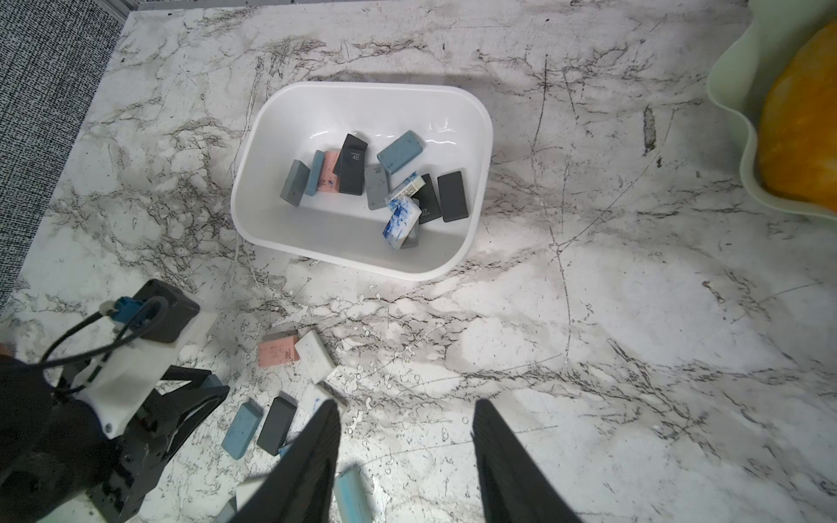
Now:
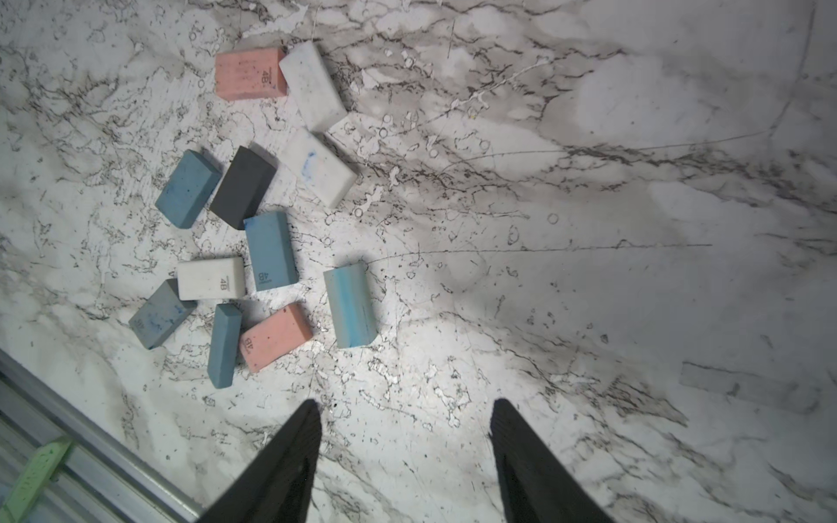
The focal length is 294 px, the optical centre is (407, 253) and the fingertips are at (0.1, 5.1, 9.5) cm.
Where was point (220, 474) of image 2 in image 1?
out of view
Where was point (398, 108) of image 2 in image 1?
[365, 360]
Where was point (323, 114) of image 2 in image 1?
[321, 374]
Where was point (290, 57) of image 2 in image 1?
[300, 341]
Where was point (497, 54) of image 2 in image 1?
[414, 323]
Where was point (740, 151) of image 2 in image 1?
[554, 366]
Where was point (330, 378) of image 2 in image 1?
out of view
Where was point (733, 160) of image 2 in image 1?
[552, 371]
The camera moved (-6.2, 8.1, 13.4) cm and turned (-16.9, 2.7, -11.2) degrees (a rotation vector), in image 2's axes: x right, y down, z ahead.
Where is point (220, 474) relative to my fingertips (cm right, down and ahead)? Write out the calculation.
Match in image 1: out of view, so can't triangulate
Estimated depth ≈ 20.8 cm
Right of the camera ≈ -13.3 cm
Down from the camera ≈ 14.7 cm
From the fingertips = (right, down, depth) - fingertips = (-13.3, 14.7, 20.8) - (0.1, 5.1, 9.5) = (-13.4, 9.6, 11.3) cm
If I closed now, would that point be between the fingertips? no
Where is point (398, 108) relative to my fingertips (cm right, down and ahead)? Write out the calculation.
Match in image 1: (365, 360)
Lens distortion: small, but non-square pixels can throw off triangulation
Estimated depth ≈ 17.7 cm
Right of the camera ≈ -0.6 cm
Down from the camera ≈ -8.1 cm
From the fingertips = (right, down, depth) - fingertips = (-0.6, -8.1, 17.7) - (0.1, 5.1, 9.5) = (-0.7, -13.2, 8.2) cm
If I closed now, would that point be between the fingertips? no
